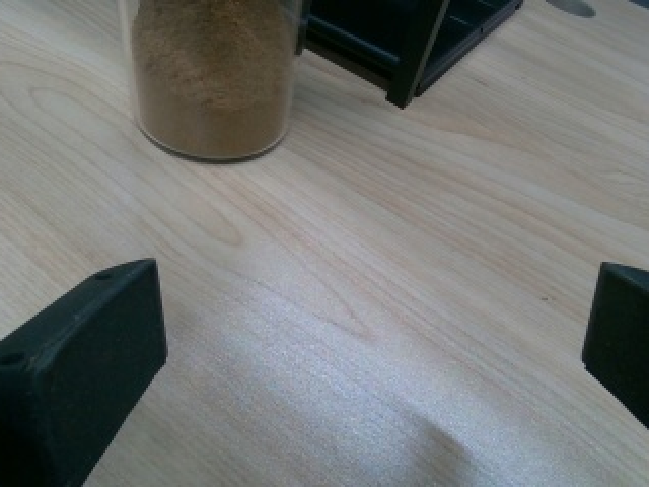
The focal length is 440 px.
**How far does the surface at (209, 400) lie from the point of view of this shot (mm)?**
100

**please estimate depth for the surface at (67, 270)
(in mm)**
113

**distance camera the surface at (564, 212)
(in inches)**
6.8

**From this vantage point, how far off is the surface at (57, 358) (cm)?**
5.4

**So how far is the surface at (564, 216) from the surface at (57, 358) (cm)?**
17.3

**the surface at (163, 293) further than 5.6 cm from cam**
yes

